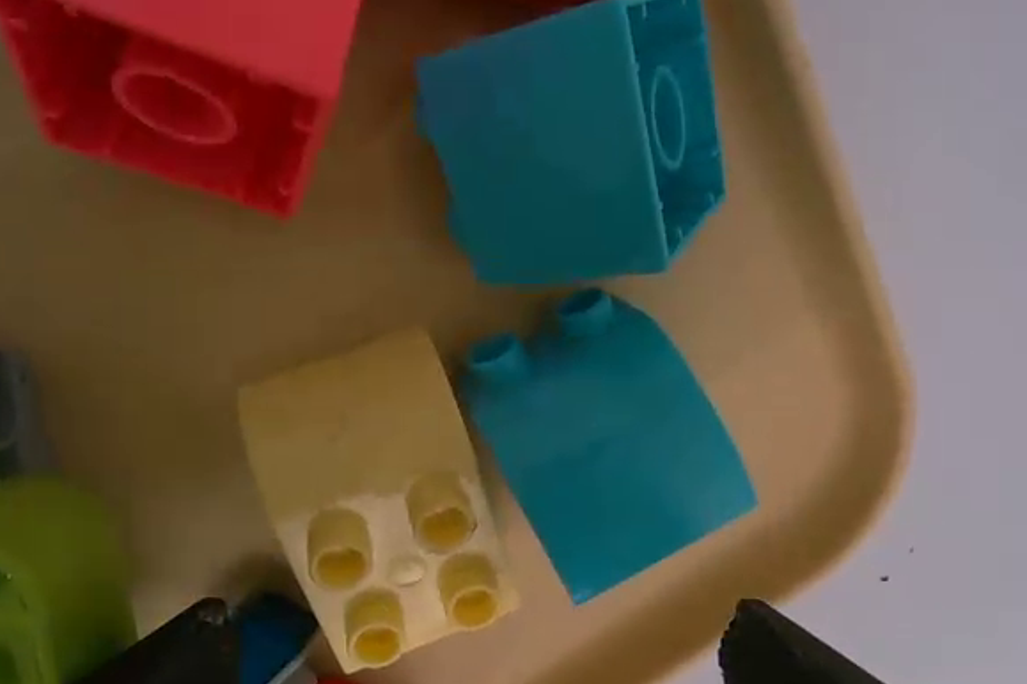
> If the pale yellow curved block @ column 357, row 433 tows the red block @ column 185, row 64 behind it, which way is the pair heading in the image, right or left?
right
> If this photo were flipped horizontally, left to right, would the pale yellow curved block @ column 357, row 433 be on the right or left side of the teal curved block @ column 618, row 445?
right
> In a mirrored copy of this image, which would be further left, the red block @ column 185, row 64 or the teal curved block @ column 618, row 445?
the teal curved block
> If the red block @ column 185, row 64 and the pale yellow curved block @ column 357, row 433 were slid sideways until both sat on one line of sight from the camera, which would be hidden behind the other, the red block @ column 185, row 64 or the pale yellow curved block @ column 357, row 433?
the pale yellow curved block
